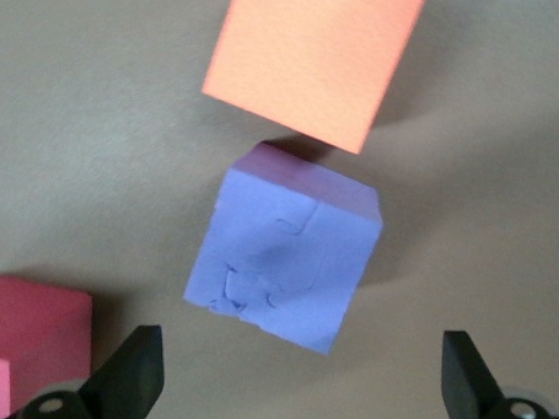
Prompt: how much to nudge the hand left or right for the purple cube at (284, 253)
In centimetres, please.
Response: Left: 0.8cm

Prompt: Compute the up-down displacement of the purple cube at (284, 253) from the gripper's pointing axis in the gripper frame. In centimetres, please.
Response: Up: 3.1cm

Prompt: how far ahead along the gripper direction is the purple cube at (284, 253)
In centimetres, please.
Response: 2.0cm

